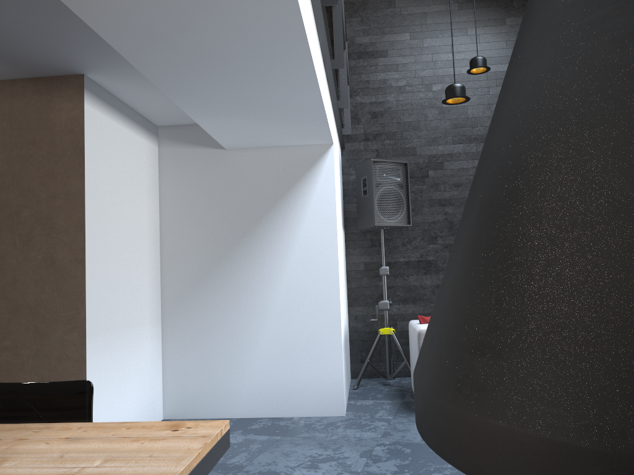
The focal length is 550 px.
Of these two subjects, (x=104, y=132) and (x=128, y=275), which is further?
(x=128, y=275)

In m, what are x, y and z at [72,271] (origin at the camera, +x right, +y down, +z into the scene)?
(-1.53, 0.22, 3.43)

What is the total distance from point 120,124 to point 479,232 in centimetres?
366

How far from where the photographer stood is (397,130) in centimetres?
620

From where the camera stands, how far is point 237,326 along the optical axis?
4.57 m

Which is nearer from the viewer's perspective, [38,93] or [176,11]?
[176,11]

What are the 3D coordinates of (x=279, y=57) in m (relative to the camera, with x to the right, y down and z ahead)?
(-0.19, -0.91, 2.77)

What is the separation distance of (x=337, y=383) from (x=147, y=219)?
6.67 feet

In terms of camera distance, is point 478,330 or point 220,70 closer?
point 478,330

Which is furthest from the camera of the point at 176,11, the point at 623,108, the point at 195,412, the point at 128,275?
the point at 195,412

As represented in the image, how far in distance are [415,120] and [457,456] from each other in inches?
225

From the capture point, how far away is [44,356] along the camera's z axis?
341 centimetres

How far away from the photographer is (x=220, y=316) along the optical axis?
15.1 ft

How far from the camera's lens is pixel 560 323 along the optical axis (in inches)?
25.8

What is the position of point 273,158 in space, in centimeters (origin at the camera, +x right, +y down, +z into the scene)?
(-37, -66, 465)

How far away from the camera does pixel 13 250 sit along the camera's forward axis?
347cm

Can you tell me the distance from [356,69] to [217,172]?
2.48 meters

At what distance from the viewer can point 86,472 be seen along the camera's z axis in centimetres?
120

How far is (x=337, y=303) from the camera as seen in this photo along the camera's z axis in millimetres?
4510

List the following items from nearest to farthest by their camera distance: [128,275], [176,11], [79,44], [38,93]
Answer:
[176,11] → [79,44] → [38,93] → [128,275]

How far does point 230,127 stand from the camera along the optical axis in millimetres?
3994

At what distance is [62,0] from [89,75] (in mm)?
1498

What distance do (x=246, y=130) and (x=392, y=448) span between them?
245 cm
